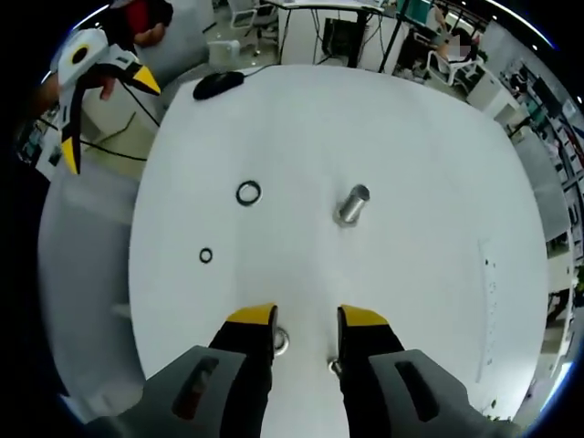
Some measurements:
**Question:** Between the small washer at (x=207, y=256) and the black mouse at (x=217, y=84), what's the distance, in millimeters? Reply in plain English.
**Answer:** Straight-line distance, the small washer at (x=207, y=256) to the black mouse at (x=217, y=84): 317 mm.

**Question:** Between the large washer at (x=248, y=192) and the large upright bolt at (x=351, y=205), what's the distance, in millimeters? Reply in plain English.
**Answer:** Straight-line distance, the large washer at (x=248, y=192) to the large upright bolt at (x=351, y=205): 127 mm.

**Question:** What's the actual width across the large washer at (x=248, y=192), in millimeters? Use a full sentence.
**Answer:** The estimated width of the large washer at (x=248, y=192) is 33 mm.

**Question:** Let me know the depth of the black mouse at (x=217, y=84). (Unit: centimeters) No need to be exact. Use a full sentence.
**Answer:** From the lens, the black mouse at (x=217, y=84) is about 28 cm away.

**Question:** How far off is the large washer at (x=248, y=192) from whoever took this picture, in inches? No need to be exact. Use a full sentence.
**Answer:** The large washer at (x=248, y=192) has a depth from the camera of 9 in.

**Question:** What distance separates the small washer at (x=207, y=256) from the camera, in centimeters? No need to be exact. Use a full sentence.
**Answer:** From the viewpoint of this photo, the small washer at (x=207, y=256) is 21 cm away.

